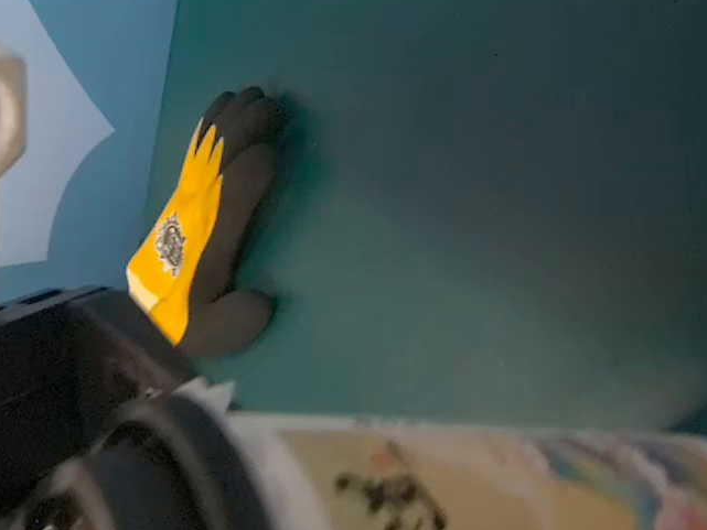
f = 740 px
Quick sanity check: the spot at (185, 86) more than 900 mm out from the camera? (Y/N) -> N
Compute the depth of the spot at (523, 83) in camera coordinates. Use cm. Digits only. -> 29.6
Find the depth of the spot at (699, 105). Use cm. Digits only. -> 24.1
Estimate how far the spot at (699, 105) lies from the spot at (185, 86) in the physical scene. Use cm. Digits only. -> 40.2
